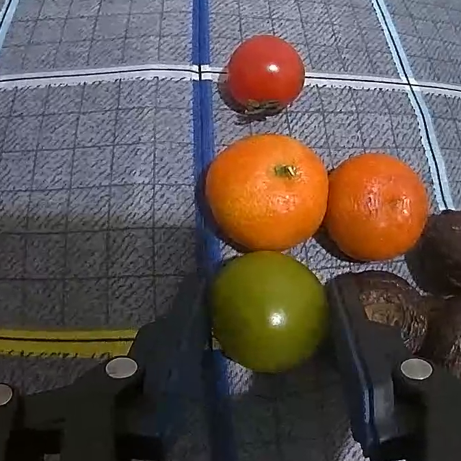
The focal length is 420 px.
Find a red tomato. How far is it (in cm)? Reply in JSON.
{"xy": [266, 72], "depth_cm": 15.3}
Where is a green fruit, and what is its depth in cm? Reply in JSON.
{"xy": [270, 313], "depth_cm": 10.7}
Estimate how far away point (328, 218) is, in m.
0.14
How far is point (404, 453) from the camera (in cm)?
6.4
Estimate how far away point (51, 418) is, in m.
0.06
